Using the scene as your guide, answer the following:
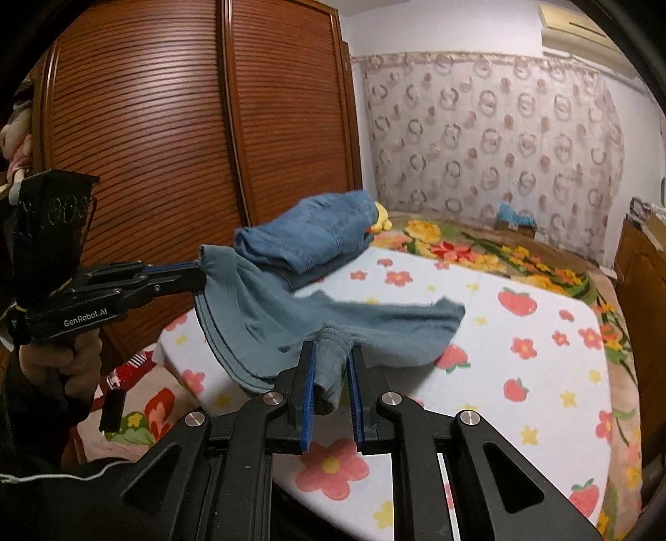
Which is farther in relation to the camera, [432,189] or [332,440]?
[432,189]

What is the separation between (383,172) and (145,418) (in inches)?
94.95

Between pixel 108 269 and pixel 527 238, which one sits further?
pixel 527 238

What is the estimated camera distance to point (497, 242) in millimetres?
1200

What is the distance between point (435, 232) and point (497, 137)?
106.1 cm

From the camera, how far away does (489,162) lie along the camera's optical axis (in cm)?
158.8

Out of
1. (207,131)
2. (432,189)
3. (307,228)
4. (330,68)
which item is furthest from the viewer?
(432,189)

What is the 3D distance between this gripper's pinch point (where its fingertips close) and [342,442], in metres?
0.14

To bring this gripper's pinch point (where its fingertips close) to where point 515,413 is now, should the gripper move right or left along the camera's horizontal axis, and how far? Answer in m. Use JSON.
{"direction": "right", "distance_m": 0.185}

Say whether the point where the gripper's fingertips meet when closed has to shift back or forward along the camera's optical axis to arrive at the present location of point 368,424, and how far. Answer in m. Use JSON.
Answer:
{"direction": "back", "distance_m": 0.061}

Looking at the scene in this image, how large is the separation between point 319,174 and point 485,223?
1.46 m

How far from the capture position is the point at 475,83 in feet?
4.27

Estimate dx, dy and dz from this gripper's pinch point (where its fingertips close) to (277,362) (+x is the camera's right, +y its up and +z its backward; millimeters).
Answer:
(-35, -13, -31)

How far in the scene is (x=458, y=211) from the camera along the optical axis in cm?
195.0

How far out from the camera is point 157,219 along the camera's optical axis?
0.70m

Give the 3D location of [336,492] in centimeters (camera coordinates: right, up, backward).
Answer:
(0.4, -17.2, -16.7)

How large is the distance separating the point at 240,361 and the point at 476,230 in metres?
1.52

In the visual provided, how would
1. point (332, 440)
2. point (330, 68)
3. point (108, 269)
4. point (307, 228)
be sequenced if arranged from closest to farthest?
point (108, 269) < point (332, 440) < point (307, 228) < point (330, 68)

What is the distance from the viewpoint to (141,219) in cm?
65.0

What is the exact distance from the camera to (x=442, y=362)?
0.898 feet

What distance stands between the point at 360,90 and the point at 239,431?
257.4cm

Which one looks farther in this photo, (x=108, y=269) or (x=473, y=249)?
(x=473, y=249)

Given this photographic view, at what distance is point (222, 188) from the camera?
2.816 ft

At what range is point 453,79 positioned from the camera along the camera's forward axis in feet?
4.54

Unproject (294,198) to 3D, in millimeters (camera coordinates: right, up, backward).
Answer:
(-167, 383, -1122)

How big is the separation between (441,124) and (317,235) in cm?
190.8

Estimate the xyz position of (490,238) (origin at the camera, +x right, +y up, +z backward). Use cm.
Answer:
(87.0, 25.6, -124.8)
